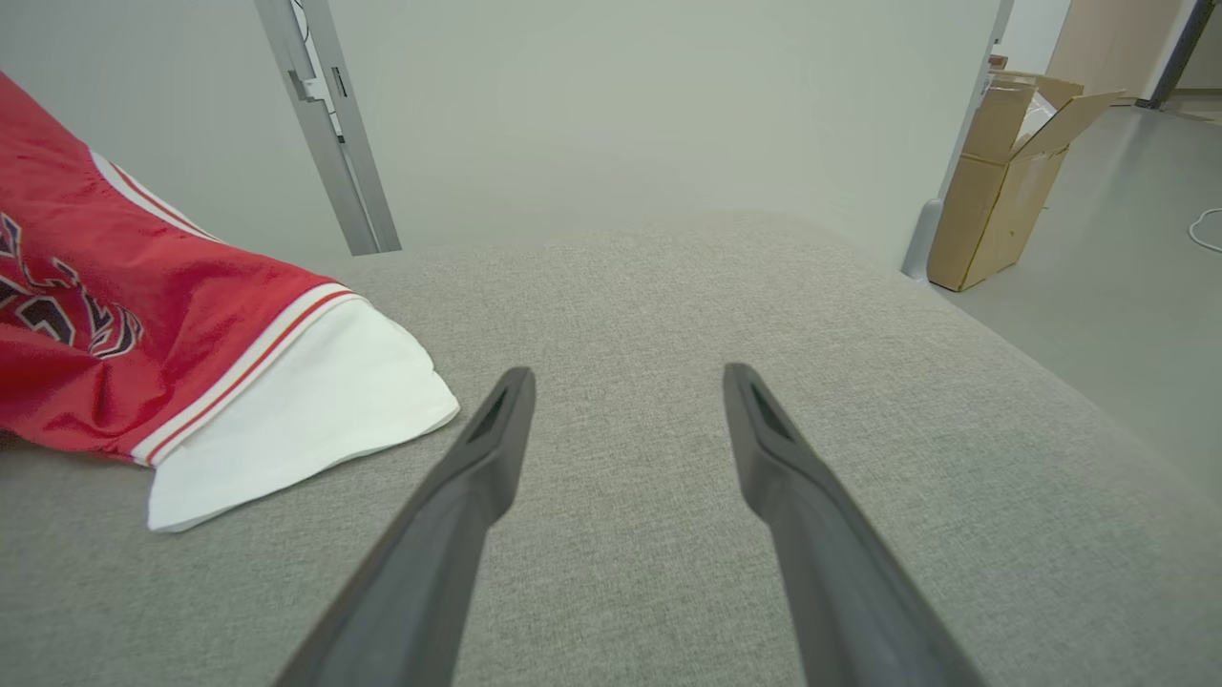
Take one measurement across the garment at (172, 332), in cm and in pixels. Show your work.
Physical size ~ 12.2 cm
Edge pixels: (97, 453), (227, 245)
Apparent size = sqrt((227 - 97)**2 + (453 - 245)**2) = 245 px
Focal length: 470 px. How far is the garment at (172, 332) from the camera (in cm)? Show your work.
Depth = focal length * physical size / apparent size = 470 * 12.2 / 245 = 23.4 cm
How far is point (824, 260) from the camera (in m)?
0.402
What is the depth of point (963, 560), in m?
0.184
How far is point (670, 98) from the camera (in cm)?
69.3
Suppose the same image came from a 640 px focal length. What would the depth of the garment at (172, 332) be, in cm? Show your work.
Depth = focal length * physical size / apparent size = 640 * 12.2 / 245 = 31.9 cm
